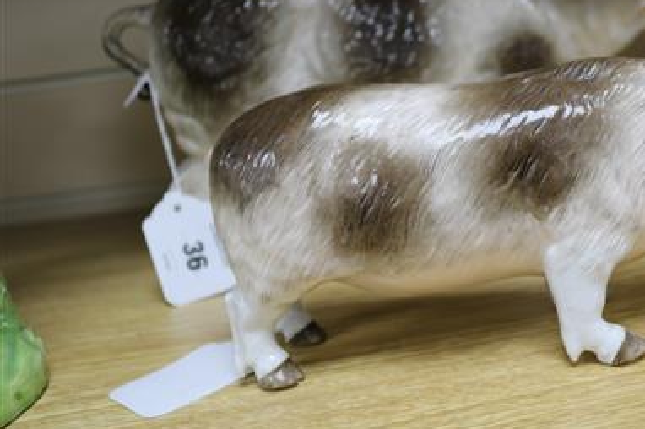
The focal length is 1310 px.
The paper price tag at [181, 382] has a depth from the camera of 44.9 centimeters.
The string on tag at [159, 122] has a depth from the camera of 55.2 centimeters.
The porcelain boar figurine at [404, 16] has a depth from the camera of 52.8 centimeters.
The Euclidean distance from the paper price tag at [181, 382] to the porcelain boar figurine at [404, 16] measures 17.0 centimeters.
